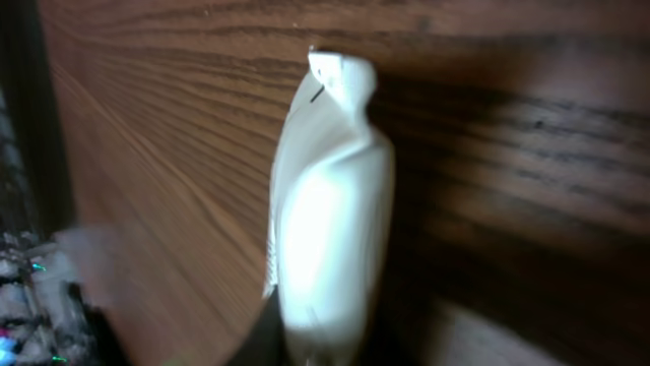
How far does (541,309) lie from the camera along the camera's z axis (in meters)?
0.08

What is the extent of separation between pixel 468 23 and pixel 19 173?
487 mm

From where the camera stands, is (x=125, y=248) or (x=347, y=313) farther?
(x=125, y=248)

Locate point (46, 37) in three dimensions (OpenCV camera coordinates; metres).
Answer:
(-0.281, -0.147, 0.333)

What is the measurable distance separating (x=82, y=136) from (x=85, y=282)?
1.109 ft

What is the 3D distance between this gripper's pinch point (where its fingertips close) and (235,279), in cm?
9.4

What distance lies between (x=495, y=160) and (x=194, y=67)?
0.14 meters

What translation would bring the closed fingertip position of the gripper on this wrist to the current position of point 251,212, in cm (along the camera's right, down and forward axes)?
(-3.2, -2.1, 5.4)

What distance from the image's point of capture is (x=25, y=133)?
1.199 feet

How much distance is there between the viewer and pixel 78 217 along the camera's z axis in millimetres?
443

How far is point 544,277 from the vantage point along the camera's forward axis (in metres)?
0.07

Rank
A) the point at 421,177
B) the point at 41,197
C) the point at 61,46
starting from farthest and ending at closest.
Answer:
the point at 41,197, the point at 61,46, the point at 421,177

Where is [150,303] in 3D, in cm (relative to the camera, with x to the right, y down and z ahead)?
(-15.7, 11.2, 30.1)

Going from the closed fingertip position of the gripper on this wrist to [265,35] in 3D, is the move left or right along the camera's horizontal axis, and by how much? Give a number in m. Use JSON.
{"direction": "left", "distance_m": 0.020}

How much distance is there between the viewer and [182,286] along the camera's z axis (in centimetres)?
23.3

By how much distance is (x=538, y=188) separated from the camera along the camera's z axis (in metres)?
0.07

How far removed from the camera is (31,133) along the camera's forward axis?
37.2 cm

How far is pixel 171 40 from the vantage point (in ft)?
0.53

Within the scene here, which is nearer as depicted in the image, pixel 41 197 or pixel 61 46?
pixel 61 46

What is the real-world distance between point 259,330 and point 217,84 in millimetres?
111

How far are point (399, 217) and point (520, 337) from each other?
0.04 m

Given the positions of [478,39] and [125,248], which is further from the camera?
[125,248]

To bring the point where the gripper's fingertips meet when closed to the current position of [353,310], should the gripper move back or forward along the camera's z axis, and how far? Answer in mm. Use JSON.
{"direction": "back", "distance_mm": 27}

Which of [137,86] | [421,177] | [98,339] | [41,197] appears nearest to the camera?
[421,177]

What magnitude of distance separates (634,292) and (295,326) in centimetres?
6.8

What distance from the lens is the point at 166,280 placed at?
10.01 inches

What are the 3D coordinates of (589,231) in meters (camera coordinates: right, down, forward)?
(0.054, 0.010, 0.066)
